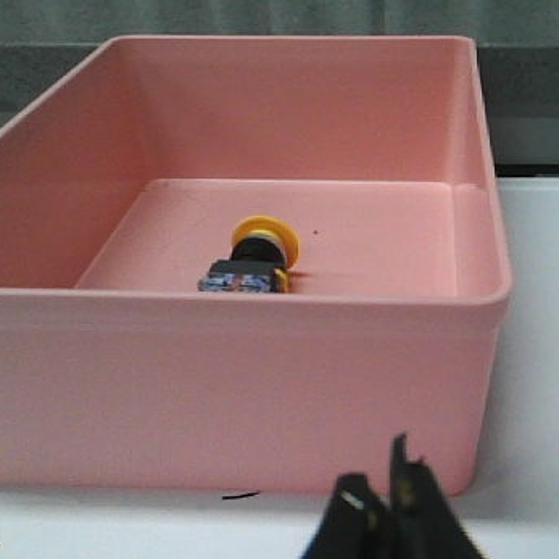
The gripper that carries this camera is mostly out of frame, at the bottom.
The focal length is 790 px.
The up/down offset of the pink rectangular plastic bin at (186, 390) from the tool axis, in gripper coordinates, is 5.6 cm down.
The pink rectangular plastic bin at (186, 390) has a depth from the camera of 28.8 cm.
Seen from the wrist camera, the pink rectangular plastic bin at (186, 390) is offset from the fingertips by 7.2 cm left.
